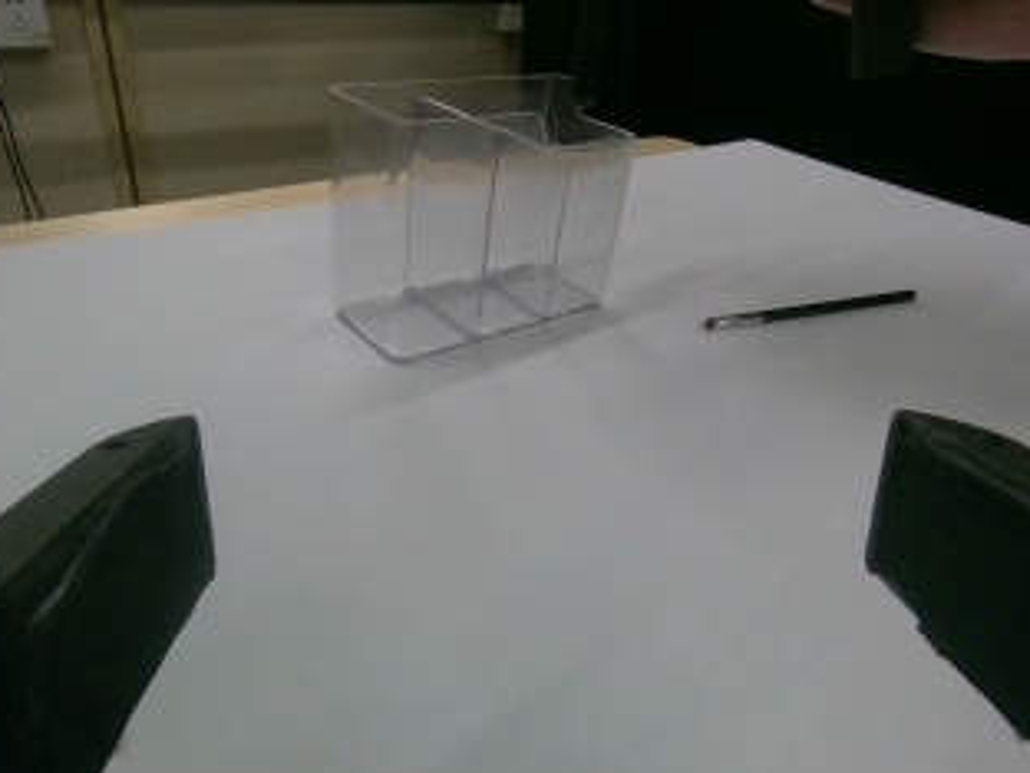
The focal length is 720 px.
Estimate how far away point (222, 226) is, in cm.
41.3
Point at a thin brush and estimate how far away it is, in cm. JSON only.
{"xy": [810, 308], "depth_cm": 37.7}
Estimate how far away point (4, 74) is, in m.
1.19
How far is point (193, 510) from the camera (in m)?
0.09
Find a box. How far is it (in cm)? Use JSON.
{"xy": [480, 206], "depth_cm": 28.6}
